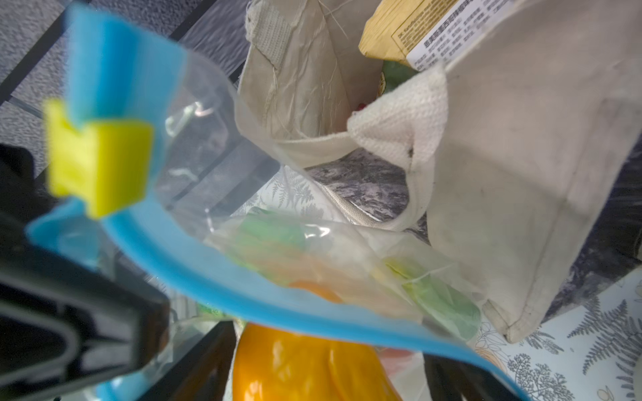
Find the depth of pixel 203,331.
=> Estimated at 346 mm.
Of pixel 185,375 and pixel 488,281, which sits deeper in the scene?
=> That would be pixel 488,281.
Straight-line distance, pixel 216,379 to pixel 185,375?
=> roughly 23 mm
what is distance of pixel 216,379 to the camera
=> I'd say 82 mm.
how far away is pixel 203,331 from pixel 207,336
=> That's roughly 335 mm.
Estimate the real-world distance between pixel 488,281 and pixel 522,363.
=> Just about 100 mm.
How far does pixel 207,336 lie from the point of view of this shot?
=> Pixel 207,336 sits about 80 mm away.
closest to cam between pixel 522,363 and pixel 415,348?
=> Pixel 415,348, I think.
